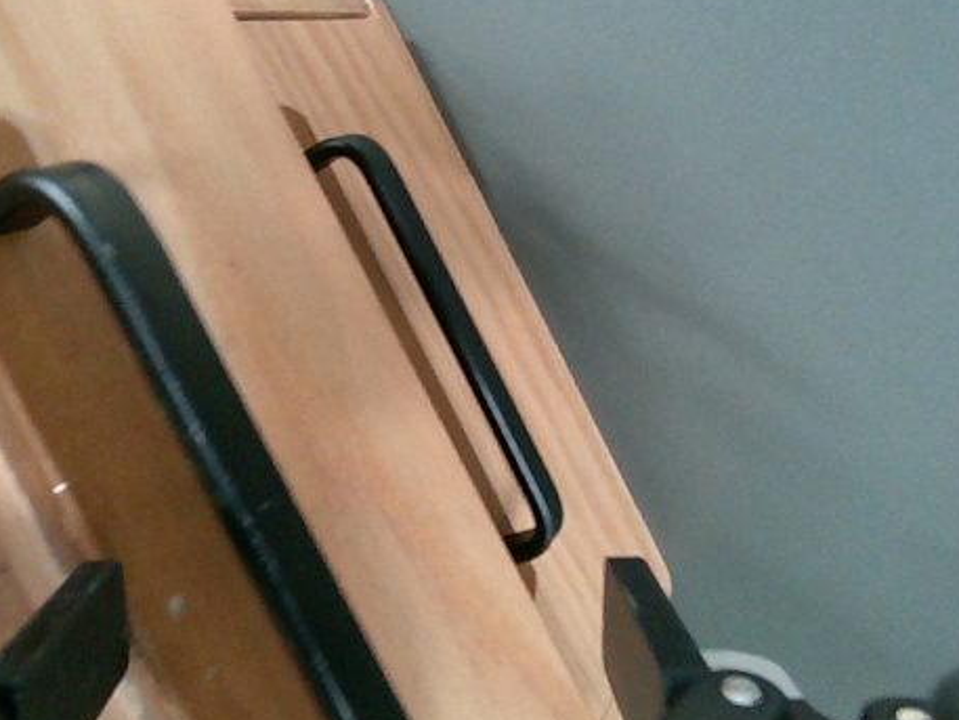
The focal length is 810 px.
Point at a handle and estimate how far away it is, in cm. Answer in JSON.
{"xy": [78, 194], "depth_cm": 13.6}
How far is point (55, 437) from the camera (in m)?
0.15
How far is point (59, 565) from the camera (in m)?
0.15
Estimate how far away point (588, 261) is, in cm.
39.0
